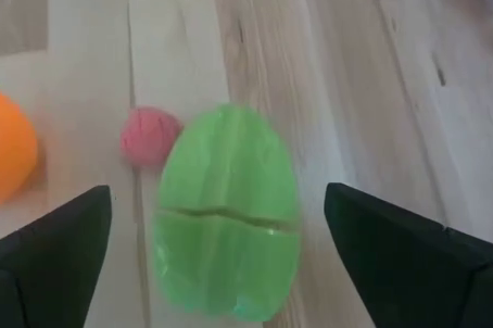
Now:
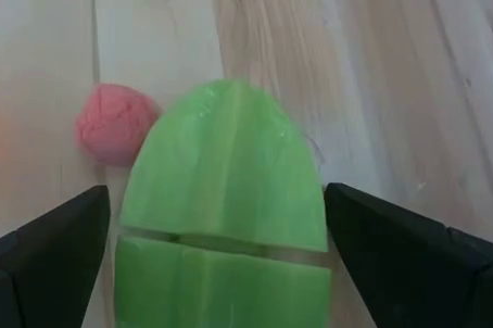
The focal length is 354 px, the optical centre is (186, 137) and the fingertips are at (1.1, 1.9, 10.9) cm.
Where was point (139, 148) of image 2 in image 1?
[168, 154]
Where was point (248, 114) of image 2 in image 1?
[245, 130]
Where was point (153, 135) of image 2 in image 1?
[178, 144]
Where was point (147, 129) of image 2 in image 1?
[174, 139]
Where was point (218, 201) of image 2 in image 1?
[224, 190]
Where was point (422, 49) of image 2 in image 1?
[382, 78]
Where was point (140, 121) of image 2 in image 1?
[169, 133]
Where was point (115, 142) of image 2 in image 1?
[151, 150]
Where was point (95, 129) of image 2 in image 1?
[136, 141]
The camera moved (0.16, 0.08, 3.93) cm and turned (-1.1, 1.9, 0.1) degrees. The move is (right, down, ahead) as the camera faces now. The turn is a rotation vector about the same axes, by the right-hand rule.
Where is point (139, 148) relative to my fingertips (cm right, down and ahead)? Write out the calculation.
In image 1: (168, 154)
Lens distortion: small
With the camera's turn undone = (168, 154) rotated by (1.1, -1.9, -0.1) degrees = (156, 147)
Shift in x = 156 - 139 = 17 px
Pixels from centre = 156 - 186 = -30 px
Depth = (focal length · move right - pixels from centre · move ahead) / shift = (354 · 0.16 - (-30) · 3.93) / 17 = (56.64 - (-117.9)) / 17 = 174.54 / 17 = 10.3 cm
Right of the camera = (x - centre x) · depth / focal length = (139 - 186) · 10.3 / 354 = -1.4 cm
Down from the camera = (y - centre y) · depth / focal length = (148 - 137) · 10.3 / 354 = 0.3 cm
From the fingertips = (right, down, depth) - fingertips = (-1.4, 0.3, 10.3) - (1.1, 1.9, 10.9) = (-2.5, -1.6, -0.6) cm
Between the fingers? maybe
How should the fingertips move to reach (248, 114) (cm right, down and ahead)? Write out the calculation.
In image 1: (245, 130)
Lens distortion: small
With the camera's turn undone = (245, 130) rotated by (1.1, -1.9, -0.1) degrees = (233, 123)
Shift in x = 233 - 248 = -15 px
Pixels from centre = 233 - 186 = 47 px
Depth = (focal length · move right - pixels from centre · move ahead) / shift = (354 · 0.16 - 47 · 3.93) / (-15) = (56.64 - 184.71) / (-15) = -128.07 / (-15) = 8.5 cm
Right of the camera = (x - centre x) · depth / focal length = (248 - 186) · 8.5 / 354 = 1.5 cm
Down from the camera = (y - centre y) · depth / focal length = (114 - 137) · 8.5 / 354 = -0.6 cm
From the fingertips = (right, down, depth) - fingertips = (1.5, -0.6, 8.5) - (1.1, 1.9, 10.9) = (0.4, -2.5, -2.4) cm
Between the fingers? no
